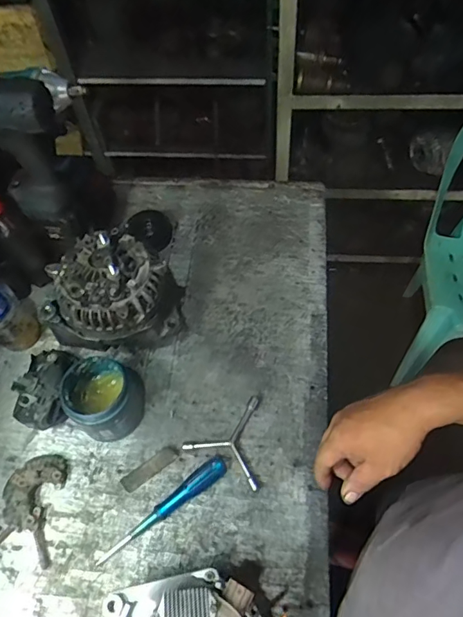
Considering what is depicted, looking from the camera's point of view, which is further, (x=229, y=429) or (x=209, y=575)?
(x=229, y=429)

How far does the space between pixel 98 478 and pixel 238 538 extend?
20.9 centimetres

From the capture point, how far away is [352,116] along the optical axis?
4.629 feet

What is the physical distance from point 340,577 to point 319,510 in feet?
3.05

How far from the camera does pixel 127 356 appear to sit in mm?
759

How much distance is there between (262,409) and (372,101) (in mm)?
966

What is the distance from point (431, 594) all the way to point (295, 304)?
1.690 ft

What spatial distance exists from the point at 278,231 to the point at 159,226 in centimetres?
22.6

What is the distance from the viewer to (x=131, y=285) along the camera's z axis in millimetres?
623

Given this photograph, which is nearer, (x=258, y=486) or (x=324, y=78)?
(x=258, y=486)

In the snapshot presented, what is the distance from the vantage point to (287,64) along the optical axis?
50.00 inches

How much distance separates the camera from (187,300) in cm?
80.2

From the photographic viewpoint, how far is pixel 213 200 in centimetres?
94.1

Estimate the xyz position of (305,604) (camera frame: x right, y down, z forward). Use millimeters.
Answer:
(89, 357, 565)

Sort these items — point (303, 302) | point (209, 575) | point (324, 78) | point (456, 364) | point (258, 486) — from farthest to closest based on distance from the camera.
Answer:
point (456, 364), point (324, 78), point (303, 302), point (258, 486), point (209, 575)

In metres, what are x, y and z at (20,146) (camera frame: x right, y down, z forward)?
(-0.293, -0.225, 0.654)

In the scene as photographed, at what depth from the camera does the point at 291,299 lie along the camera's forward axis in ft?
2.63

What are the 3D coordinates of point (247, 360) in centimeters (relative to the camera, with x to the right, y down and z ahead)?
(2.5, 8.2, 73.7)

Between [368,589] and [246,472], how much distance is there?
246mm

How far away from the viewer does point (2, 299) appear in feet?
2.20

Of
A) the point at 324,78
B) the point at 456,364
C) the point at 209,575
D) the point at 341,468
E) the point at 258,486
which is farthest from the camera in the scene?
the point at 456,364

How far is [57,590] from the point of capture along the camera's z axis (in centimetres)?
58.5

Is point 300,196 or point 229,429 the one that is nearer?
point 229,429
